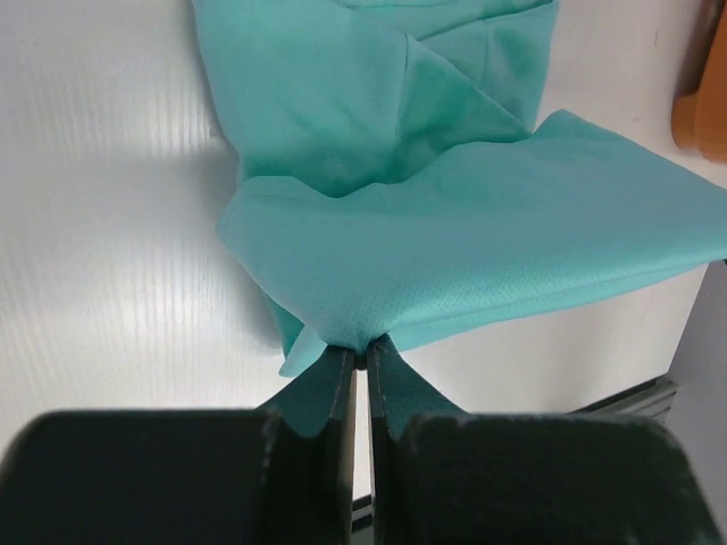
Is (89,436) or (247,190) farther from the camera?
(247,190)

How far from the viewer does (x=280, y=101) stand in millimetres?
230

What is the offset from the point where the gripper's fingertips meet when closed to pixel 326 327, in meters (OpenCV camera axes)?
(-0.009, -0.004, -0.018)

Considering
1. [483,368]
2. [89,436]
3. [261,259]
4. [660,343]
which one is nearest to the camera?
[89,436]

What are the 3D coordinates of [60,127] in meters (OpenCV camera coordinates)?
(-0.135, -0.068, 0.197)

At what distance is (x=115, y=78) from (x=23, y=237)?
0.08 meters

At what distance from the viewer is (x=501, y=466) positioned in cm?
3.2

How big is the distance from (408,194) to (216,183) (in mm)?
103

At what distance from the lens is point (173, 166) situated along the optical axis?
0.23m

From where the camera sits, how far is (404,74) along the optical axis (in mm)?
253

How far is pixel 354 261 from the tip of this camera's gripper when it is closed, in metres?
0.03

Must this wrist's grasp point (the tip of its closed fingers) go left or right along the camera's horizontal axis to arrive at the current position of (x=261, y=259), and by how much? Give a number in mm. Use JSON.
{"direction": "left", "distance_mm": 38}

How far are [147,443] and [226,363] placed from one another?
10.20 inches

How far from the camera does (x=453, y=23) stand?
0.885 ft

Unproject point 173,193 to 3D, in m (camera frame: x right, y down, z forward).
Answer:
(-0.098, -0.045, 0.230)

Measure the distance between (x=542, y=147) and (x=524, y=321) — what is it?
188 millimetres

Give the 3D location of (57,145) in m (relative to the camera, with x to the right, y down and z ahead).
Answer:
(-0.137, -0.061, 0.199)

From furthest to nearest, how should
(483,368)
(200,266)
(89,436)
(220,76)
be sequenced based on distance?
(483,368)
(200,266)
(220,76)
(89,436)

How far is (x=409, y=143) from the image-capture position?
273mm

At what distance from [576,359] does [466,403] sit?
0.17 metres

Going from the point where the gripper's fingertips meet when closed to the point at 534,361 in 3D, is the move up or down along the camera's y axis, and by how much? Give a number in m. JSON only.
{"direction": "down", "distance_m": 0.062}

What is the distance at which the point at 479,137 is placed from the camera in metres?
0.29

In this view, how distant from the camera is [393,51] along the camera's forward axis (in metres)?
0.24

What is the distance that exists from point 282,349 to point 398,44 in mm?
192

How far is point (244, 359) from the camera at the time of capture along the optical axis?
0.934 ft

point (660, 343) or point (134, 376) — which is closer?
point (134, 376)

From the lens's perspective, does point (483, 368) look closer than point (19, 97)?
No
